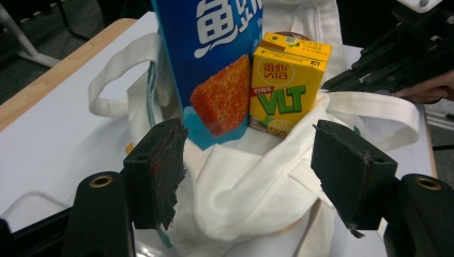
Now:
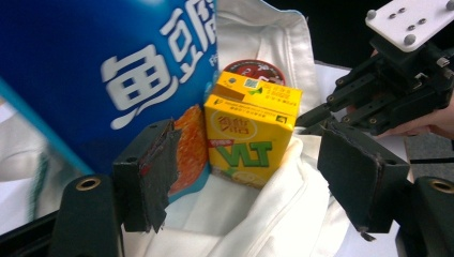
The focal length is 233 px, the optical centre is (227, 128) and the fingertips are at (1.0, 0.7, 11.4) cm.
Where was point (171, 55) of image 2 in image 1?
[236, 7]
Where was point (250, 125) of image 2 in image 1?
[289, 69]
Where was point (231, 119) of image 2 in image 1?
[274, 65]
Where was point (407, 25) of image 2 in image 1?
out of view
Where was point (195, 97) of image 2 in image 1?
[246, 48]
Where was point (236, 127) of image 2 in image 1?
[277, 73]
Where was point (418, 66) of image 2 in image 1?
[433, 29]
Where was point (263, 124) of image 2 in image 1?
[300, 68]
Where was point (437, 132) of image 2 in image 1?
[453, 96]
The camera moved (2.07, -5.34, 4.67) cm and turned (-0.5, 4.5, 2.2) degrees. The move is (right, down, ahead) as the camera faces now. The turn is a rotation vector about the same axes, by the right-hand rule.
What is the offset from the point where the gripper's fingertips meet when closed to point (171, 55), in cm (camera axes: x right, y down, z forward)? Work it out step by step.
Match in image 1: (236, 7)
Lens distortion: small
With the camera's turn undone = (236, 7) rotated by (0.5, -4.5, -2.2) degrees = (213, 4)
Shift in y = 4 − 55 = -51 px
Pixels from centre = 4 − 128 = -124 px
Depth = (focal length × move down − pixels from centre × move ahead) ÷ shift = (233 × (-5.34) − (-124) × 4.67) ÷ (-51) = (-1244.22 − (-579.08)) ÷ (-51) = -665.14 ÷ (-51) = 13.0 cm
Right of the camera = (x − centre x) × depth ÷ focal length = (171 − 227) × 13.0 ÷ 233 = -3.1 cm
Down from the camera = (y − centre y) × depth ÷ focal length = (55 − 128) × 13.0 ÷ 233 = -4.1 cm
Offset = (right, down, depth) − fingertips = (-3.1, -4.1, 13.0) − (1.0, 0.7, 11.4) = (-4.1, -4.8, 1.6) cm
Between the fingers? no
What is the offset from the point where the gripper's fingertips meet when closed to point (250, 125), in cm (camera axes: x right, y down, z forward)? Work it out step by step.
Match in image 1: (289, 69)
Lens distortion: small
With the camera's turn undone = (289, 69) rotated by (0.5, -4.5, -2.2) degrees = (268, 66)
Shift in y = 66 − 125 = -59 px
Pixels from centre = 66 − 128 = -62 px
Depth = (focal length × move down − pixels from centre × move ahead) ÷ shift = (233 × (-5.34) − (-62) × 4.67) ÷ (-59) = (-1244.22 − (-289.54)) ÷ (-59) = -954.68 ÷ (-59) = 16.2 cm
Right of the camera = (x − centre x) × depth ÷ focal length = (250 − 227) × 16.2 ÷ 233 = 1.6 cm
Down from the camera = (y − centre y) × depth ÷ focal length = (125 − 128) × 16.2 ÷ 233 = -0.2 cm
Offset = (right, down, depth) − fingertips = (1.6, -0.2, 16.2) − (1.0, 0.7, 11.4) = (0.6, -0.9, 4.8) cm
Between the fingers? no
